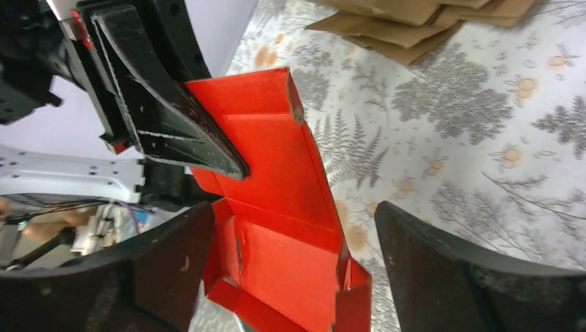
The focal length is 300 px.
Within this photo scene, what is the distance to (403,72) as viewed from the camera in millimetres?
334

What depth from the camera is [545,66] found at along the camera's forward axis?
238 mm

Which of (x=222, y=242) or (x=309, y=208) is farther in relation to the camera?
(x=222, y=242)

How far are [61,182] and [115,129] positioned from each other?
1.014 feet

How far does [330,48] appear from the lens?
1.421 feet

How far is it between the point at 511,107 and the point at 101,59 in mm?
306

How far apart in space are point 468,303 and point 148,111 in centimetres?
20.7

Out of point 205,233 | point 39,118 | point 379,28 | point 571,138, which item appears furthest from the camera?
point 39,118

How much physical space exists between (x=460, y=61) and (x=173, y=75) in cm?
26.2

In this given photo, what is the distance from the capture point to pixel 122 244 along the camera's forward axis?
3.59 inches

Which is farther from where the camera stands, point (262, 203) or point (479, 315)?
point (262, 203)

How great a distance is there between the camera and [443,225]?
272mm

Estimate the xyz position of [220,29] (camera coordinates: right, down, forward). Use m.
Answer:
(-0.178, -0.332, 0.704)

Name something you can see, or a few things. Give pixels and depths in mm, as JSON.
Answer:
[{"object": "box", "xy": [283, 256], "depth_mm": 239}]

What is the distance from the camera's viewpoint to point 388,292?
0.299 meters

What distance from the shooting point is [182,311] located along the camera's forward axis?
108 mm

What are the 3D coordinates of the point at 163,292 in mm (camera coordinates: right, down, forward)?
(-41, 38, 92)

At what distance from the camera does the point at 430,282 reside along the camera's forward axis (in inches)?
3.44
